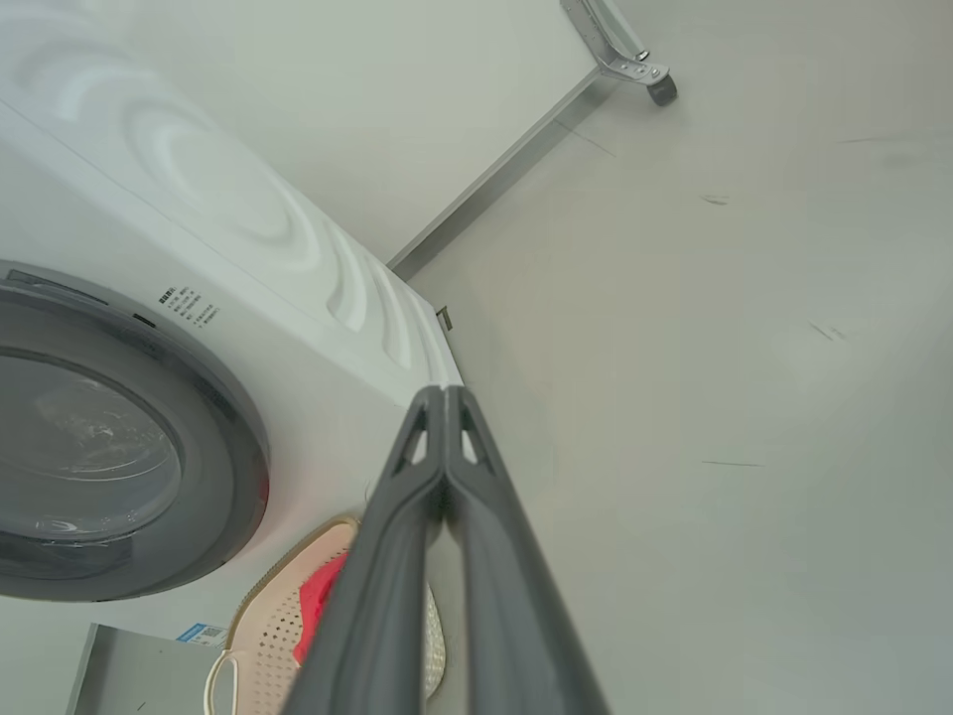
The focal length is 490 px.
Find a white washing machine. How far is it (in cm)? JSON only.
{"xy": [114, 358], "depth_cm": 42.7}
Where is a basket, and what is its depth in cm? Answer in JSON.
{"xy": [264, 634], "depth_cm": 66.1}
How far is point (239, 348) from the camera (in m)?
0.465
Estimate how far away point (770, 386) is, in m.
0.452
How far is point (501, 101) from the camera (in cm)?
87.0
